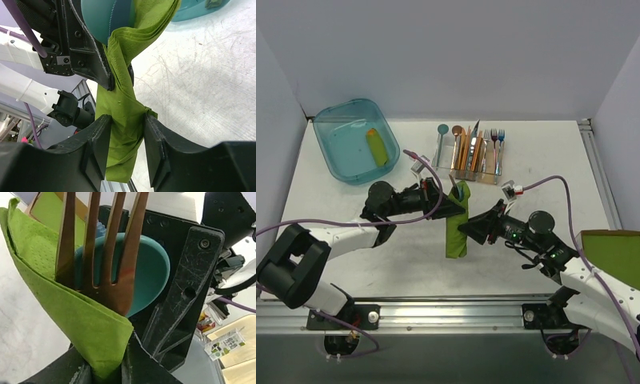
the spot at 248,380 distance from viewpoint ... 83.0 inches
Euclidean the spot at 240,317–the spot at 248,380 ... 21.2 inches
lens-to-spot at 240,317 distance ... 96.2 inches
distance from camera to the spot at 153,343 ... 7.2 inches
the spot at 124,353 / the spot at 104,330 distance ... 0.4 inches
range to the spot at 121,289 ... 4.7 inches
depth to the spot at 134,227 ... 4.4 inches
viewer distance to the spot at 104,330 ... 3.9 inches
